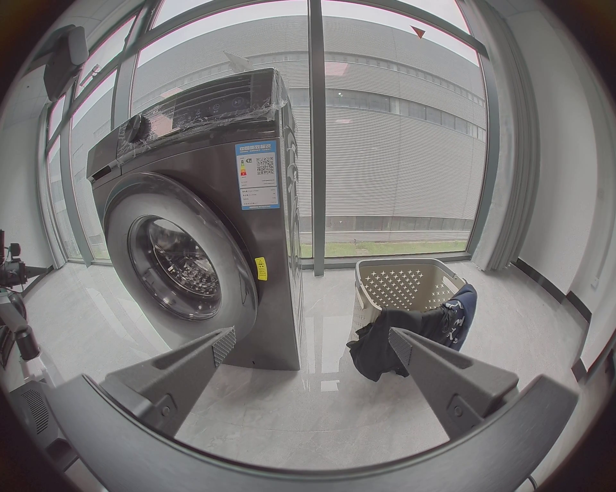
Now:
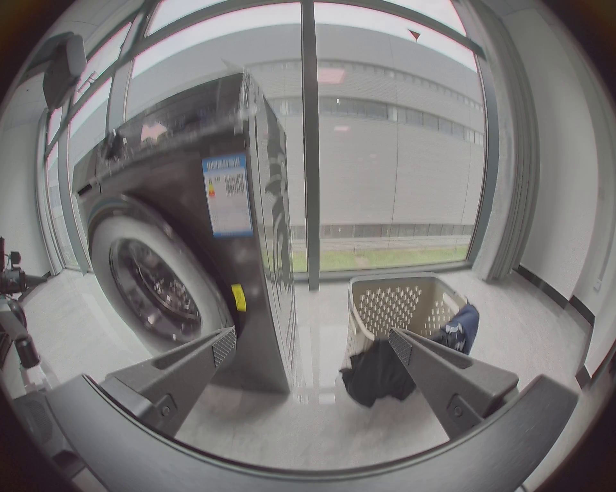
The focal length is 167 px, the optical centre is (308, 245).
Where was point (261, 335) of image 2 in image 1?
[278, 308]
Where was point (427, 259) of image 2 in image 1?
[427, 249]
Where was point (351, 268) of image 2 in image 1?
[355, 255]
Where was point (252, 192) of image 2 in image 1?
[280, 173]
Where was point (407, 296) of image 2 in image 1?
[409, 278]
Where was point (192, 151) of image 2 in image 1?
[226, 135]
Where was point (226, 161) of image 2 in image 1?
[258, 145]
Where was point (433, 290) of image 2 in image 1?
[434, 274]
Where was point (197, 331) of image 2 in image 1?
[216, 307]
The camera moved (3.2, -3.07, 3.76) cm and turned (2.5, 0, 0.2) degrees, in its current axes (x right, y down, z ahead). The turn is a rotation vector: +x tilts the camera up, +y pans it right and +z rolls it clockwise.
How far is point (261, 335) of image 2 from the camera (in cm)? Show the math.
Match in image 1: (278, 308)
Lens distortion: too large to triangulate
Depth by eye ≈ 32.4 cm
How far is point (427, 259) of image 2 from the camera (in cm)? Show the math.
Match in image 1: (427, 249)
Lens distortion: too large to triangulate
Depth by eye ≈ 119.1 cm
